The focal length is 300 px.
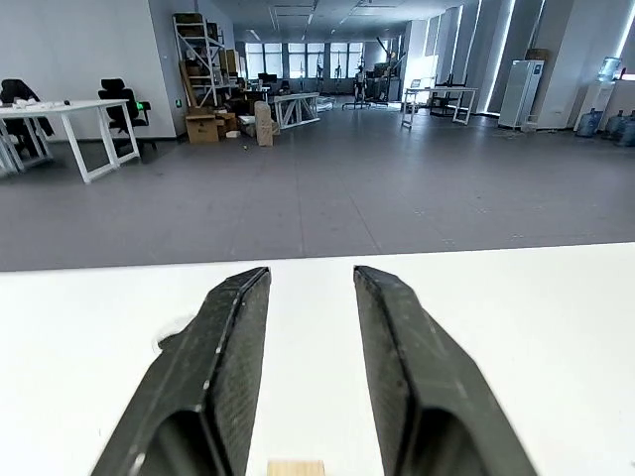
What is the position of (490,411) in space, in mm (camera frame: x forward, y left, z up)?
(56, -33, -29)

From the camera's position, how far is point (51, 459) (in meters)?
0.23

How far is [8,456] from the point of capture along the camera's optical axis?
0.745 ft

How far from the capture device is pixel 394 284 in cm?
7.4

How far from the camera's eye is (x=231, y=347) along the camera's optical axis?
0.06 m

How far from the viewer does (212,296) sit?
0.241 ft

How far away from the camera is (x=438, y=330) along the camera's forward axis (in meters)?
0.06

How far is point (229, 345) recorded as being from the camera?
0.06 m

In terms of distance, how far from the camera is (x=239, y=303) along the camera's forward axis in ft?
0.23

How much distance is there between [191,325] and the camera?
0.07 m
